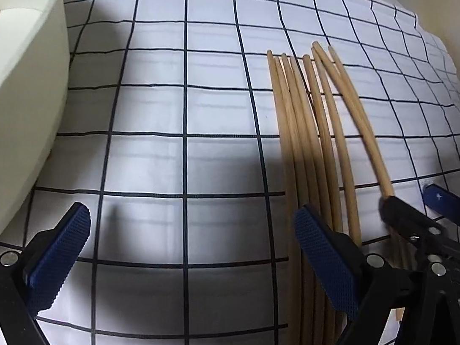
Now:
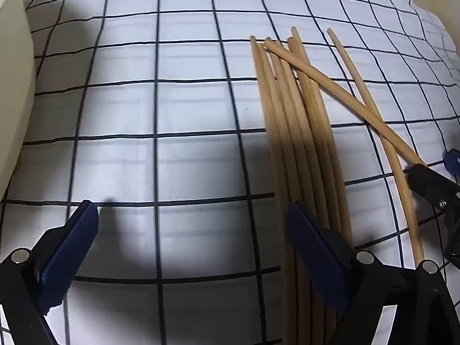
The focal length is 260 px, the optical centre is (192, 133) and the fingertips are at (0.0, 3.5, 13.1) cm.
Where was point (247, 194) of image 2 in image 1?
[265, 191]
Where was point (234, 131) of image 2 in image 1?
[255, 135]
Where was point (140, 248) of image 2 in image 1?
[167, 237]
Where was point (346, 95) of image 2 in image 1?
[353, 110]
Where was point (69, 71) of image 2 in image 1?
[101, 69]
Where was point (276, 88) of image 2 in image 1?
[289, 100]
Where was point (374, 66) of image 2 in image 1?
[379, 85]
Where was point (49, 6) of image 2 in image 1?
[79, 5]
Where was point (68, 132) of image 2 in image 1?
[102, 127]
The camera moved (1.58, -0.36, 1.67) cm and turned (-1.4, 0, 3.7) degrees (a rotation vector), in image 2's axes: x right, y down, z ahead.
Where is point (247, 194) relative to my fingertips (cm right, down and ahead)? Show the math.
Match in image 1: (265, 191)
Lens distortion: too large to triangulate
Depth by eye ≈ 13.0 cm
Right of the camera ≈ 2.8 cm
Down from the camera ≈ 3.2 cm
From the fingertips = (right, down, depth) − fingertips = (2.8, 3.2, 13.0) − (0.0, 3.5, 13.1) = (2.8, -0.3, -0.1) cm
Between the fingers? maybe
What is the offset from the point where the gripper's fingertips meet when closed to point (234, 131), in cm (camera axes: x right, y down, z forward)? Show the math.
Match in image 1: (255, 135)
Lens distortion: small
Corrected for the turn = (255, 135) rotated by (1.4, 0, -3.7) degrees = (255, 125)
Disparity in x = 255 − 234 = 21 px
Pixels from centre = 255 − 192 = 63 px
Depth = (focal length × move right − pixels from centre × move ahead) / disparity = (260 × 1.58 − 63 × 1.67) / 21 = (410.8 − 105.21) / 21 = 305.59 / 21 = 14.6 cm
Right of the camera = (x − centre x) × depth / focal length = (234 − 192) × 14.6 / 260 = 2.4 cm
Down from the camera = (y − centre y) × depth / focal length = (131 − 133) × 14.6 / 260 = -0.1 cm
From the fingertips = (right, down, depth) − fingertips = (2.4, -0.1, 14.6) − (0.0, 3.5, 13.1) = (2.4, -3.6, 1.5) cm
Between the fingers? no
